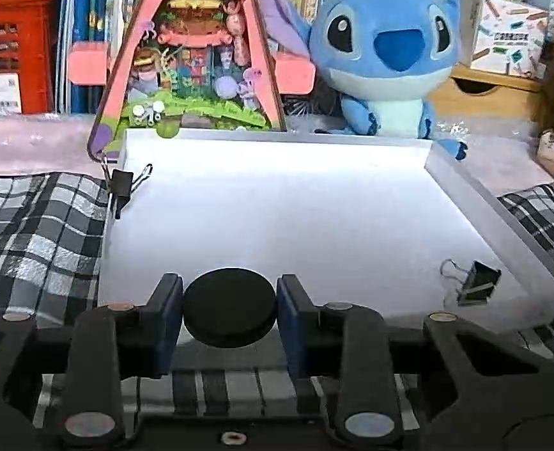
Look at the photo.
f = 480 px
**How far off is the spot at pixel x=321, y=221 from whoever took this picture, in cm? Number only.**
35.9

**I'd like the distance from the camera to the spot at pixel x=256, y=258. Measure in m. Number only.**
0.313

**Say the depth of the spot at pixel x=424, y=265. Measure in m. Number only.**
0.334

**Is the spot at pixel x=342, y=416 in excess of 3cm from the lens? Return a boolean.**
true

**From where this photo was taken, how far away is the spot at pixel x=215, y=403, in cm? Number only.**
22.0

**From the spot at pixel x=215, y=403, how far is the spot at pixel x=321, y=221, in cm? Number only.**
17.7

